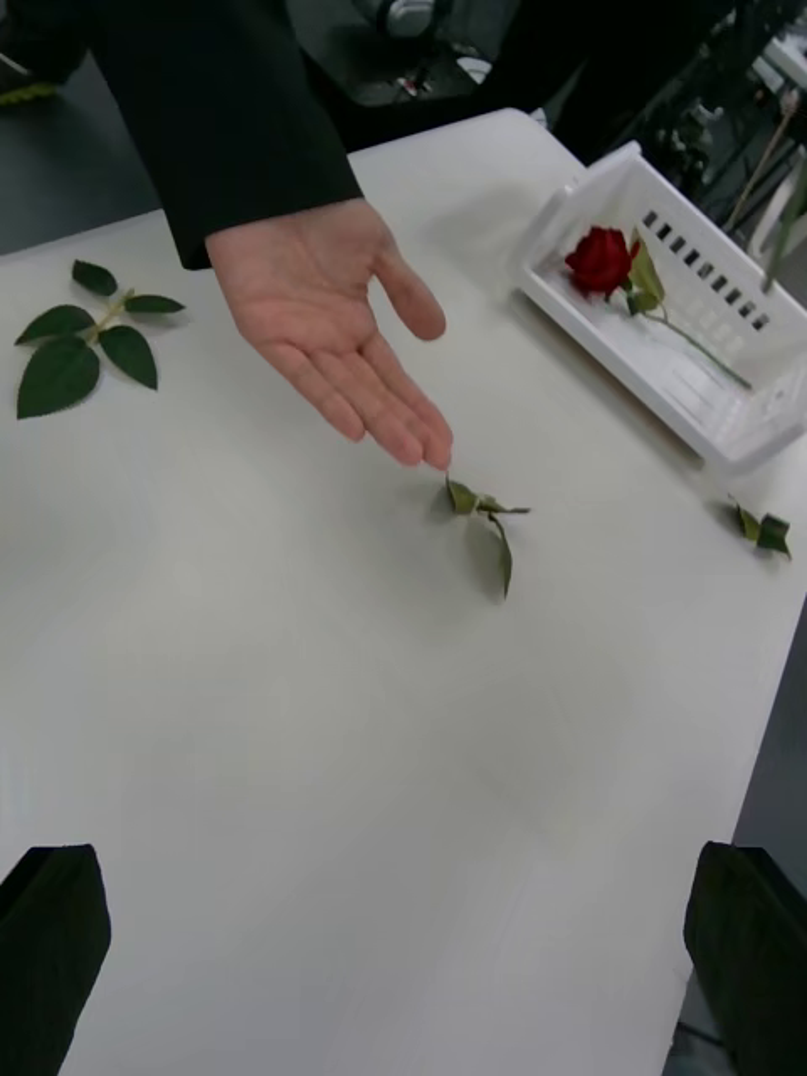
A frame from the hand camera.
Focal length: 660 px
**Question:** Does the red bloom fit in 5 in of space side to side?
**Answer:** Yes.

